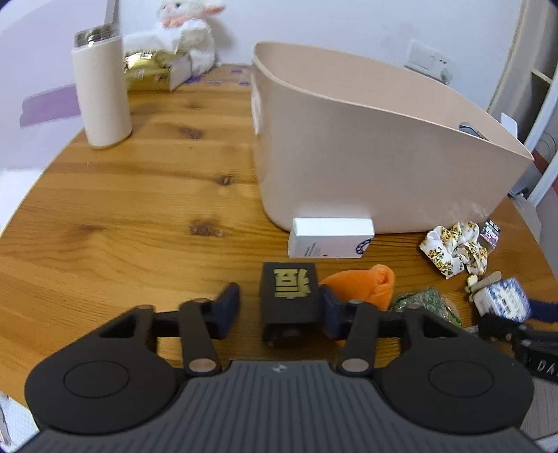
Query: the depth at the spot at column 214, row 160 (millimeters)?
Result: The spot at column 214, row 160 sits about 265 millimeters away.
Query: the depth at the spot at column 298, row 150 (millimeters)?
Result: The spot at column 298, row 150 sits about 142 millimeters away.
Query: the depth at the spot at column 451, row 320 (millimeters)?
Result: The spot at column 451, row 320 sits about 151 millimeters away.
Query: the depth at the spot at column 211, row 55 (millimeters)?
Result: The spot at column 211, row 55 sits about 482 millimeters away.
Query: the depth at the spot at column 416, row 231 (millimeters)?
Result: The spot at column 416, row 231 sits about 216 millimeters away.
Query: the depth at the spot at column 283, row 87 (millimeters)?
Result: The spot at column 283, row 87 sits about 119 millimeters away.
